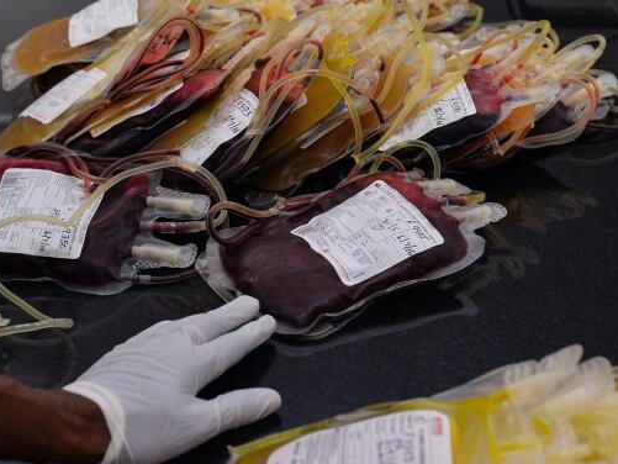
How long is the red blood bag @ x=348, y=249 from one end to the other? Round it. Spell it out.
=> twenty centimetres
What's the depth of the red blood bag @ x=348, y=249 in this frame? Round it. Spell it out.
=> one hundred centimetres
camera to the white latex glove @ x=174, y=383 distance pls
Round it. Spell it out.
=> ninety-one centimetres
